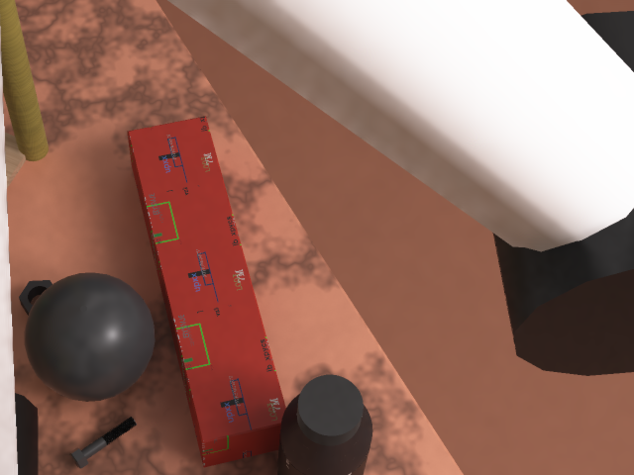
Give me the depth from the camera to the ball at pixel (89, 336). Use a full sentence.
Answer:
Along the camera's viewing axis, the ball at pixel (89, 336) is 66.0 cm out.
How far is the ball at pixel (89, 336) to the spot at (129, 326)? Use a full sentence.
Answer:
The vector from the ball at pixel (89, 336) to the spot at (129, 326) has a length of 2.1 cm.
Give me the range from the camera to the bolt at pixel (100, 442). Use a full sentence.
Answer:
The camera is separated from the bolt at pixel (100, 442) by 69.2 cm.
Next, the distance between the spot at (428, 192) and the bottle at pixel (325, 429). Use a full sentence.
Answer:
The spot at (428, 192) and the bottle at pixel (325, 429) sit about 100.3 cm from each other.
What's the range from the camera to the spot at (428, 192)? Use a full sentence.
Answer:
Looking through the camera, the spot at (428, 192) is about 159.0 cm away.
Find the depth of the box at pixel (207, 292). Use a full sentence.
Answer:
The estimated depth of the box at pixel (207, 292) from the camera is 70.3 cm.
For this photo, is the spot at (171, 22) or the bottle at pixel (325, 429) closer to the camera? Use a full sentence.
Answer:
Of the two, the spot at (171, 22) and the bottle at pixel (325, 429), the one nearest the camera is the bottle at pixel (325, 429).
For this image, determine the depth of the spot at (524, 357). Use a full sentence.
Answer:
Seen from the camera, the spot at (524, 357) lies at a depth of 32.5 cm.
